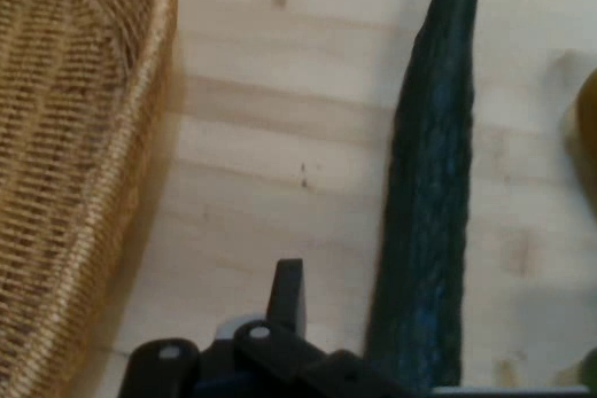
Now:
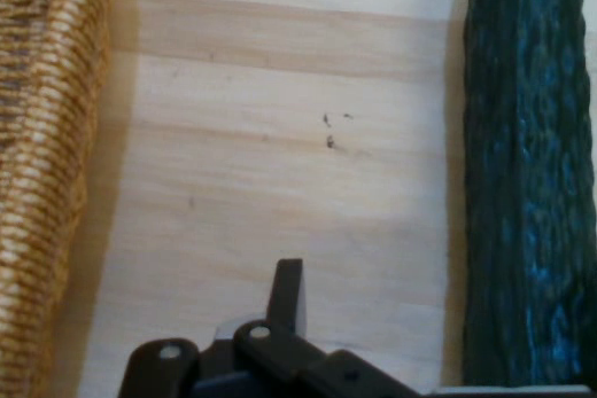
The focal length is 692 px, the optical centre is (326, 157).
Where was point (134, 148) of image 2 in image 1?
[172, 177]
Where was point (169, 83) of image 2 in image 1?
[200, 135]
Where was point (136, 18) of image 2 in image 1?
[183, 91]
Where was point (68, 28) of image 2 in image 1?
[139, 95]
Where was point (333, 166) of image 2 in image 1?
[304, 200]
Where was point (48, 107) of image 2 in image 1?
[123, 140]
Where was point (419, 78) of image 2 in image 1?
[370, 145]
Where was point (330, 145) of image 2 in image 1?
[303, 185]
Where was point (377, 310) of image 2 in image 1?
[321, 298]
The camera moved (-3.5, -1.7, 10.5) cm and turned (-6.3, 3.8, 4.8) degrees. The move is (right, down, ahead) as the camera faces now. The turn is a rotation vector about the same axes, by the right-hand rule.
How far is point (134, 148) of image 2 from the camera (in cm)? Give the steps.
In image 1: (172, 177)
Lens distortion: small
With the camera's turn undone = (172, 177) rotated by (6.3, -3.8, -4.8) degrees = (122, 116)
Disparity in y = 116 - 148 = -32 px
Pixels from centre = 116 - 157 = -41 px
Depth = (focal length · move down - pixels from centre · move ahead) / disparity = (692 · (-1.7) - (-41) · 10.5) / (-32) = (-1176.4 - (-430.5)) / (-32) = -745.9 / (-32) = 23.3 cm
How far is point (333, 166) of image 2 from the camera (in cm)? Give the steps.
In image 1: (304, 200)
Lens distortion: small
With the camera's turn undone = (304, 200) rotated by (6.3, -3.8, -4.8) degrees = (258, 128)
Disparity in x = 258 - 333 = -75 px
Pixels from centre = 258 - 326 = -68 px
Depth = (focal length · move right - pixels from centre · move ahead) / disparity = (692 · (-3.5) - (-68) · 10.5) / (-75) = (-2422 - (-714)) / (-75) = -1708 / (-75) = 22.8 cm
